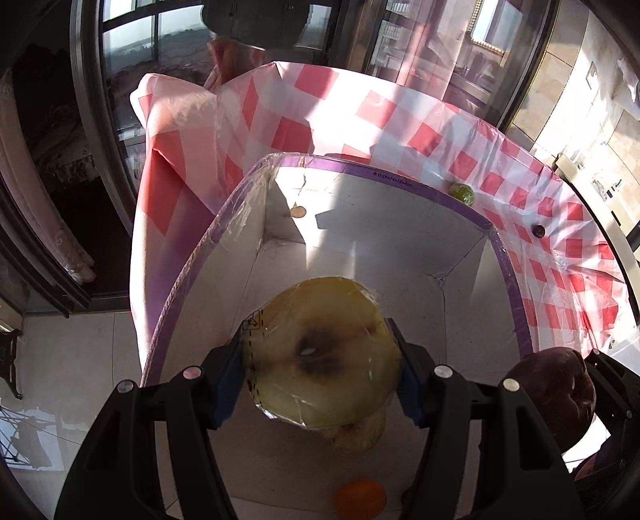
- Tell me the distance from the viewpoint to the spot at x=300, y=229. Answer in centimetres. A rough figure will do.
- 28 cm
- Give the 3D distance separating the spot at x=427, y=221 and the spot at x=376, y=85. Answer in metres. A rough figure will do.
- 0.26 m
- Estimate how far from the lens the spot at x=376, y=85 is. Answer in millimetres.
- 319 mm
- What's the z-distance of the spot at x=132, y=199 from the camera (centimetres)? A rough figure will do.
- 49 cm
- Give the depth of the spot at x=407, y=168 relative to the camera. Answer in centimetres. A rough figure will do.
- 42 cm
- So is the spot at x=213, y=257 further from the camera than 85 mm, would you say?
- Yes
